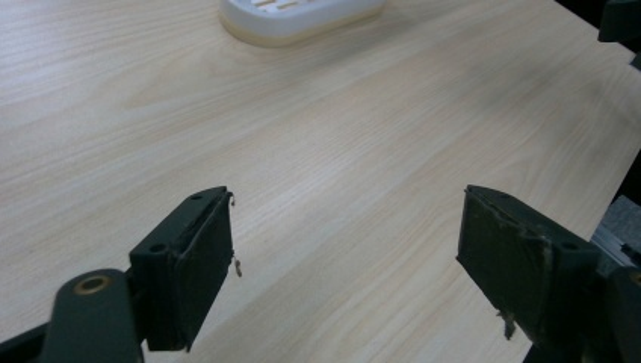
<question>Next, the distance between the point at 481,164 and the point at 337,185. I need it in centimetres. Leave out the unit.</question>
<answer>11.5</answer>
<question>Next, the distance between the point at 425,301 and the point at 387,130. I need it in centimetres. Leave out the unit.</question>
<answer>11.5</answer>
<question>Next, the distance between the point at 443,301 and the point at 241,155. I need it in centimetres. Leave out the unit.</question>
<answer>13.7</answer>
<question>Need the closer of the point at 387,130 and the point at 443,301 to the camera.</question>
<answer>point at 443,301</answer>
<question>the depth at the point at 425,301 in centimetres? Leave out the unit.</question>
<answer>17.0</answer>
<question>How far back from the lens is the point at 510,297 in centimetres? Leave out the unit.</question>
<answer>7.5</answer>
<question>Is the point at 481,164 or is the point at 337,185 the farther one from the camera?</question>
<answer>point at 481,164</answer>
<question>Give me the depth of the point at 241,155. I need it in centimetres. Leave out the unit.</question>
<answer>19.0</answer>
